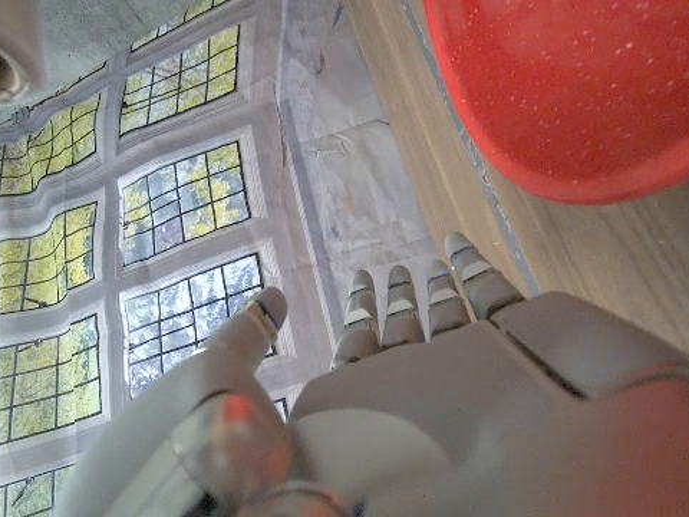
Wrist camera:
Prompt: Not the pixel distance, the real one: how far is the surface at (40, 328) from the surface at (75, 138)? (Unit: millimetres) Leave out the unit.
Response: 397

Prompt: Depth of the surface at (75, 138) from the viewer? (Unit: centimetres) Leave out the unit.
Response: 75.1

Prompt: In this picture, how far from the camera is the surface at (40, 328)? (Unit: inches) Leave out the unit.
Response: 25.6

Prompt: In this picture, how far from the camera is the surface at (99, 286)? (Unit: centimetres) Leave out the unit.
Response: 61.6

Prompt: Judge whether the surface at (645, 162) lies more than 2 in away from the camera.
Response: Yep.

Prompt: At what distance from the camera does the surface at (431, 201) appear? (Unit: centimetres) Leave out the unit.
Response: 46.7

